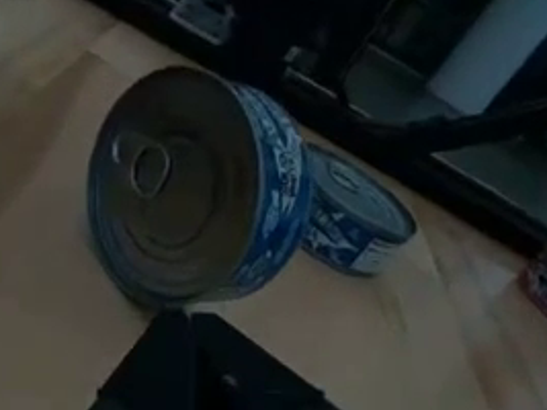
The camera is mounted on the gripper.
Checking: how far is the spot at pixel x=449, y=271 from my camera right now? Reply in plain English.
That's 0.489 m.
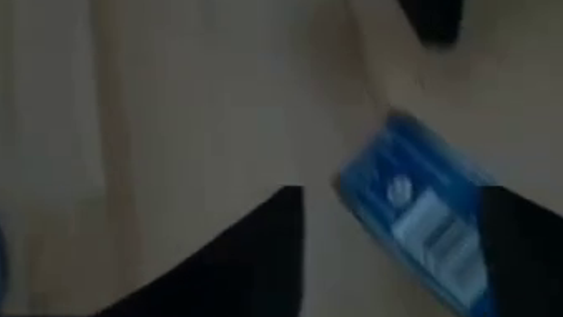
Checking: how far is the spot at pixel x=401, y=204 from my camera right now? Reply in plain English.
That's 0.166 m.
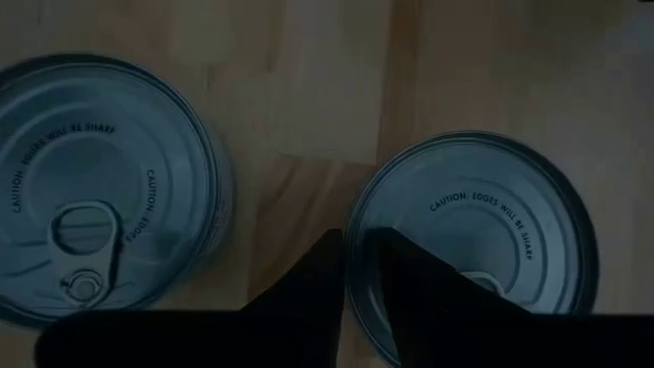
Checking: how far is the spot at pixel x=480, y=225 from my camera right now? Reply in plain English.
That's 0.114 m.
